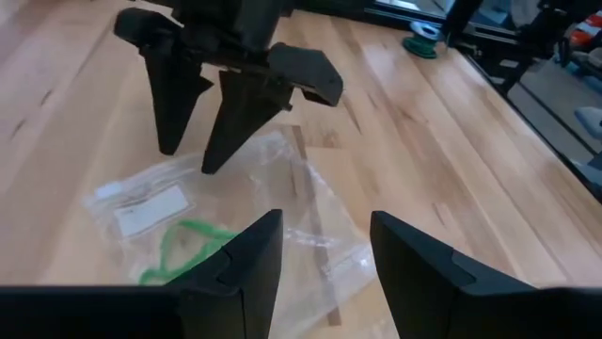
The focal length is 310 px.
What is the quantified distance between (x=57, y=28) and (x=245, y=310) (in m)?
0.424

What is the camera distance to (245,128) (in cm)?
22.4

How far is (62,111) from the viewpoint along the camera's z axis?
0.854 feet

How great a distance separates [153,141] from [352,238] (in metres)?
0.187

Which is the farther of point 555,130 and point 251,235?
point 555,130

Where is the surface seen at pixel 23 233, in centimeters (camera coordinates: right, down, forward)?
(-17.4, 3.8, 18.8)

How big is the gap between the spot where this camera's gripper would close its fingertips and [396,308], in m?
0.035

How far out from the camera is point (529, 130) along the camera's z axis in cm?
44.4

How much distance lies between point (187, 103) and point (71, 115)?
10.8cm

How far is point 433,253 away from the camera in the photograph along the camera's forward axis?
7.2 centimetres

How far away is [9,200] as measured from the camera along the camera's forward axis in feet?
0.654

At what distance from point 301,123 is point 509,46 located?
60.2cm

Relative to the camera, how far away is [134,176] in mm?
234

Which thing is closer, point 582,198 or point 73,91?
point 73,91

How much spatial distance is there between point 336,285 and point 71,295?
0.642 feet

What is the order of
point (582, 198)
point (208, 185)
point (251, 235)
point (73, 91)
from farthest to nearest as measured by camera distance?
point (582, 198)
point (73, 91)
point (208, 185)
point (251, 235)

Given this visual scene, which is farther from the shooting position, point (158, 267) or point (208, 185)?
point (208, 185)

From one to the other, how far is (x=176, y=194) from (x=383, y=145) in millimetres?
217

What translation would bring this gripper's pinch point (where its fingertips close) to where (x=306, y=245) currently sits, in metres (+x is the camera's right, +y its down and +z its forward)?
(-0.008, 0.035, 0.119)

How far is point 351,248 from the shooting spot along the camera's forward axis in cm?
23.5

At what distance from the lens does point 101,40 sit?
1.120 ft

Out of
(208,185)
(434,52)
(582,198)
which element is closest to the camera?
(208,185)

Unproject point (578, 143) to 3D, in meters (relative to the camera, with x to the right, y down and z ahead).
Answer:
(1.929, -0.202, 2.111)

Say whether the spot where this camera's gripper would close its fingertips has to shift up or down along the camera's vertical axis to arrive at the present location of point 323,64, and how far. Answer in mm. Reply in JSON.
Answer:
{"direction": "up", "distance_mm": 82}

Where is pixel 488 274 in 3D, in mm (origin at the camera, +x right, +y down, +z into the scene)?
(38, 21, 63)

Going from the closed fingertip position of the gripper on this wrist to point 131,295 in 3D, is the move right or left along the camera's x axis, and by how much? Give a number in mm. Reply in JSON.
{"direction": "left", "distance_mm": 30}

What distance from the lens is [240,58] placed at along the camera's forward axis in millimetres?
202
